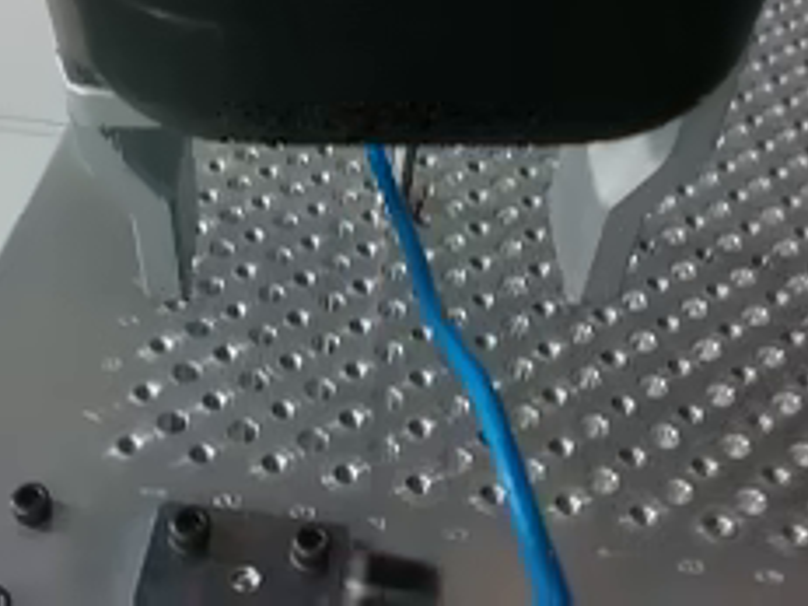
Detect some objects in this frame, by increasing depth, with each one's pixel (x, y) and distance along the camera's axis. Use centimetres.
- black bolt: [190, 530]; 26.5 cm
- black bolt: [313, 544]; 26.7 cm
- black bolt: [29, 502]; 27.5 cm

